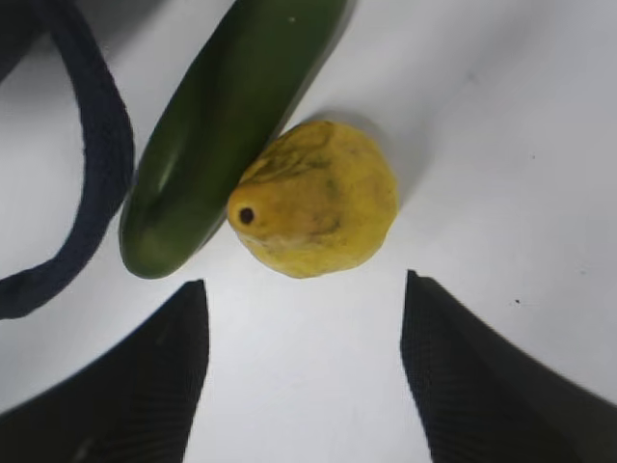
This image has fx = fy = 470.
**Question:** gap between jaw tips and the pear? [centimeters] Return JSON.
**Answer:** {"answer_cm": 5.9}

